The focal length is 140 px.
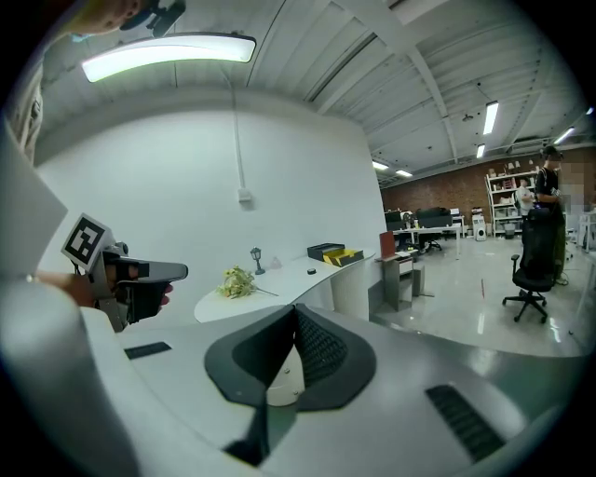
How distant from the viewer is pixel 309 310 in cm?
9.4

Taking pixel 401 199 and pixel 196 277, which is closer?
pixel 196 277

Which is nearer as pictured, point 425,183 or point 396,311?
point 396,311

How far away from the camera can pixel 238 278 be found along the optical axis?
25.33 inches

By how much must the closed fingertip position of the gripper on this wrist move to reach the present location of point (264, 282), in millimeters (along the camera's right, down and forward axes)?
(-190, 207, 653)

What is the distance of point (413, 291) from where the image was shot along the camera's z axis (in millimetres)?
1720

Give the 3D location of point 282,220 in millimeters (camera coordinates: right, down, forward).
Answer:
(-144, -138, 1163)

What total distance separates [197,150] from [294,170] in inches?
33.08

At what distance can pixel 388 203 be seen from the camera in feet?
17.521

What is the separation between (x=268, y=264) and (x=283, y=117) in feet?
4.837

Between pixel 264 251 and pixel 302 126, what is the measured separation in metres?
1.395

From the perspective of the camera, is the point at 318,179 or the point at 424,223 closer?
the point at 318,179

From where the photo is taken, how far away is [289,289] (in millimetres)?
623

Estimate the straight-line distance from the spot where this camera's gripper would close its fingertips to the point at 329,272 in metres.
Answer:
0.678

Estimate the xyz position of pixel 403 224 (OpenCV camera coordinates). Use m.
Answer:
(3.024, -0.344, 3.537)

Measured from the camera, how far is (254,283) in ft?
2.501

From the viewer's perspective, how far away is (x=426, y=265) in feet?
8.262

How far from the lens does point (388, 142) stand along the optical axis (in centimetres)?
250.5

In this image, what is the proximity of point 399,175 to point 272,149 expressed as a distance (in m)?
5.650

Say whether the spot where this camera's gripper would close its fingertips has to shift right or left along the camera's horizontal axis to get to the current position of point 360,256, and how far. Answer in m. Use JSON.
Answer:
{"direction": "right", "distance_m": 0.393}

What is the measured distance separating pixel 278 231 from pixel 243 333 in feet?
3.592

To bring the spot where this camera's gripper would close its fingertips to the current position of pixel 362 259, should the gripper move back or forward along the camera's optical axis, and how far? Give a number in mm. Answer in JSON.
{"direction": "forward", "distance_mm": 740}

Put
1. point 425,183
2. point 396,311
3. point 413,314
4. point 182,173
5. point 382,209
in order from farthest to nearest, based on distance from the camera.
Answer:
1. point 425,183
2. point 382,209
3. point 396,311
4. point 413,314
5. point 182,173

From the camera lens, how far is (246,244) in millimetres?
1006

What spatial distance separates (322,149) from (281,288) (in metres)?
1.521

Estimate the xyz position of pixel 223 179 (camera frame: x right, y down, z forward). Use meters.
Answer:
(-0.575, -0.431, 0.934)

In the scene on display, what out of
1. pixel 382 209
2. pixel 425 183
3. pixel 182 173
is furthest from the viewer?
pixel 425 183
